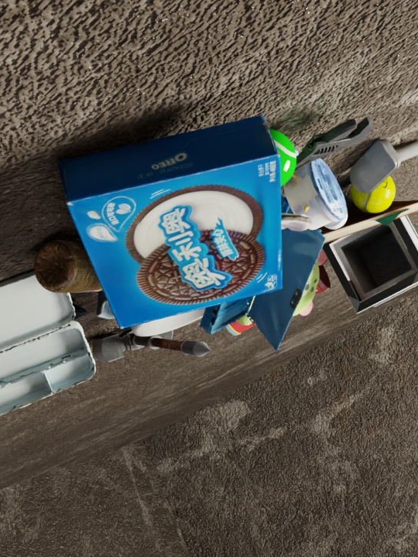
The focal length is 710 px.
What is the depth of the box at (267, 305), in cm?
100.7
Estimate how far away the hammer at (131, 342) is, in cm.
117.5
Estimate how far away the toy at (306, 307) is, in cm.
126.2
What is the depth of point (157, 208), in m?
0.70
